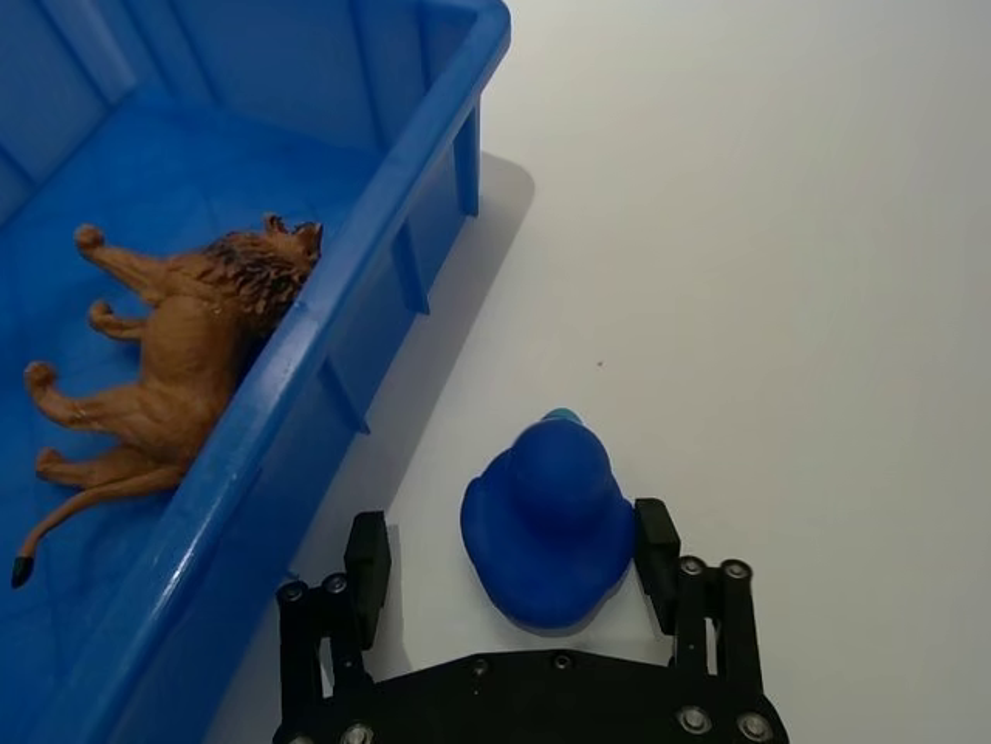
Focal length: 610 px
Edge to edge, how wide is the blue duck at [552, 489]? Tell me briefly.
Answer:
Just about 46 millimeters.
